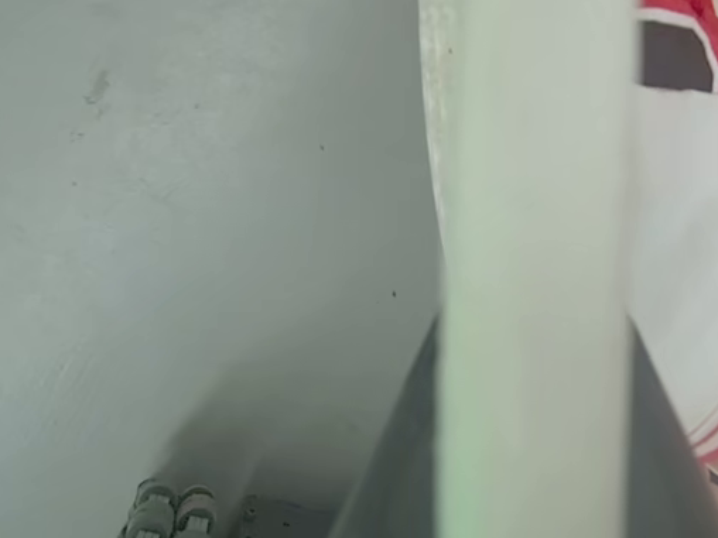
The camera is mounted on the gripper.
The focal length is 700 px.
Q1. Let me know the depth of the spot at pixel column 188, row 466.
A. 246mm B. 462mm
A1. B

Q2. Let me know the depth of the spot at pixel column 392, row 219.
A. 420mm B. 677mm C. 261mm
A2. A

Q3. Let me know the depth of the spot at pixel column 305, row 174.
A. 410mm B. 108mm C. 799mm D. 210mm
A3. A

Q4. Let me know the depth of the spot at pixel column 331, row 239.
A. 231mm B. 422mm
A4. B

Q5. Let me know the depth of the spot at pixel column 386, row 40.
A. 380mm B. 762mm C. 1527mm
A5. A

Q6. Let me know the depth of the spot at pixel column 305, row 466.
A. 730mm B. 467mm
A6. B

